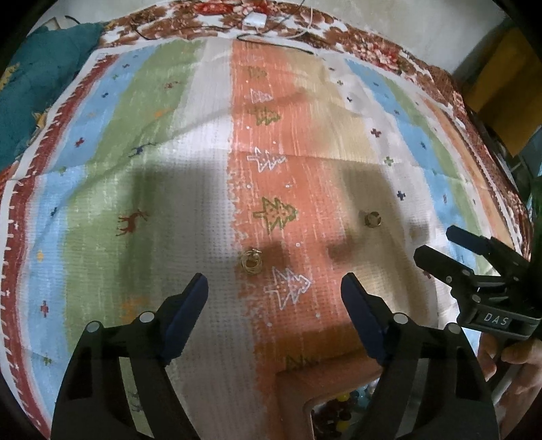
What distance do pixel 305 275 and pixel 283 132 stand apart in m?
0.175

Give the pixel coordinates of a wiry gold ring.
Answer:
(251, 264)

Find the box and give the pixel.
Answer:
(334,411)

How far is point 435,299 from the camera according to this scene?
0.196 m

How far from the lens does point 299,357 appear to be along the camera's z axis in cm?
15.2

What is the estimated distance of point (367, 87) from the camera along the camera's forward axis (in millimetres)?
378

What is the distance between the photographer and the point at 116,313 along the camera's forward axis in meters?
0.127

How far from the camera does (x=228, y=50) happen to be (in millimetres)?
310

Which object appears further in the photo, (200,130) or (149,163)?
(200,130)

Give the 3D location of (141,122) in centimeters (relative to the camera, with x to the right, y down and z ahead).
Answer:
(-17.5, -13.2, 20.7)

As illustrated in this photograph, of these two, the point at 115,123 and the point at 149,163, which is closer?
the point at 149,163

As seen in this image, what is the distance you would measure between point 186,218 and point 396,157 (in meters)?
0.309

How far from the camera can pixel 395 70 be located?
0.527 metres

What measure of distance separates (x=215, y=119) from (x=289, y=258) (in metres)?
0.177

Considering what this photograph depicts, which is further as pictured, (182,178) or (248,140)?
(248,140)

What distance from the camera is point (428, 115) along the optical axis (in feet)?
1.469

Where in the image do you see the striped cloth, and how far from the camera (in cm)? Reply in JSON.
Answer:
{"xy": [190, 210], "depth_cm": 18.2}

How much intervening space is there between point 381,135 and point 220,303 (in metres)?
0.335

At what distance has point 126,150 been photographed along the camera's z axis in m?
0.186

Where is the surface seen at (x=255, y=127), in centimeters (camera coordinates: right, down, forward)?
(-2.3, -11.5, 23.0)
